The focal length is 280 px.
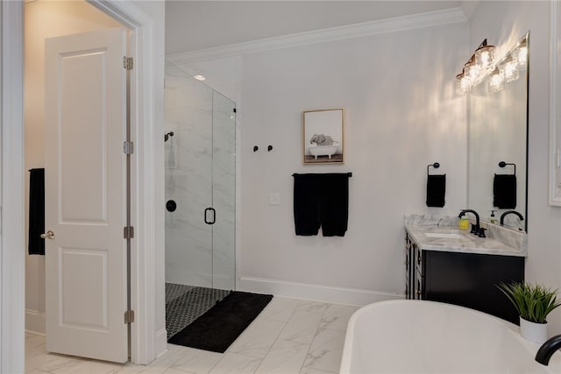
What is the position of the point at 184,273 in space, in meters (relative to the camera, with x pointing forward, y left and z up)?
(2.82, 0.97, -0.88)

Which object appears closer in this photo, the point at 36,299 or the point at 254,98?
the point at 36,299

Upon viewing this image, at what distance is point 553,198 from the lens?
4.45 feet

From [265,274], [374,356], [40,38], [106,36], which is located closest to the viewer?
[374,356]

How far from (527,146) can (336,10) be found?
76.6 inches

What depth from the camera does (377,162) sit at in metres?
2.83

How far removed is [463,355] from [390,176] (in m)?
1.64

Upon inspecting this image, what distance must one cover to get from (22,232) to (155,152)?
0.96 meters

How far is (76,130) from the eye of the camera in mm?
1908

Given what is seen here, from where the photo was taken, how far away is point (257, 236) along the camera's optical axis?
322 centimetres

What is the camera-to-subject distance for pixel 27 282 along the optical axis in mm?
2342

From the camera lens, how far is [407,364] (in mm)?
1594

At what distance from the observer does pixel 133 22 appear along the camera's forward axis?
5.86 ft

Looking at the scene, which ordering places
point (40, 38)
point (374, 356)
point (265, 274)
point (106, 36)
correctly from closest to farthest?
point (374, 356) < point (106, 36) < point (40, 38) < point (265, 274)

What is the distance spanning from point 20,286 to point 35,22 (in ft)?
7.69

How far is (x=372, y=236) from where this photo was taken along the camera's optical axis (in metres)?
2.85

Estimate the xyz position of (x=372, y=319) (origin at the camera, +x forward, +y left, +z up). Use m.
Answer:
(1.62, -0.53, -0.77)

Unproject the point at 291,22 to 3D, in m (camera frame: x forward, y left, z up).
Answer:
(2.80, -0.11, 1.65)

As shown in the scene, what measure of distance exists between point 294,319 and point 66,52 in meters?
2.75

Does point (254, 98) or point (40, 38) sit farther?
point (254, 98)

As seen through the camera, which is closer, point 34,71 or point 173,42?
point 34,71

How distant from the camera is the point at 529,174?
62.8 inches

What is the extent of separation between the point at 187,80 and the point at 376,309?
2.56 metres
